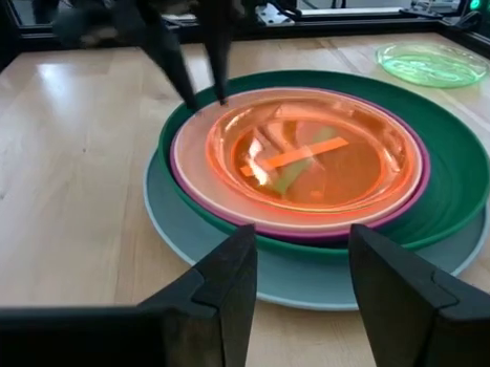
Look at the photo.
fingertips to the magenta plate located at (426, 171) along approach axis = 13.4 cm
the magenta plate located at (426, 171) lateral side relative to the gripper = right
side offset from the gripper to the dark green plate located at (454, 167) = right 13.6 cm
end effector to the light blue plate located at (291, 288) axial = 7.0 cm
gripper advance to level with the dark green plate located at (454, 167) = 16.3 cm
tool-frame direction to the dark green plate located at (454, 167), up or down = down
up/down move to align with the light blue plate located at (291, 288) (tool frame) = down 6.9 cm
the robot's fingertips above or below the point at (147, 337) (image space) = above
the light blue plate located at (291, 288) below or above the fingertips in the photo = below
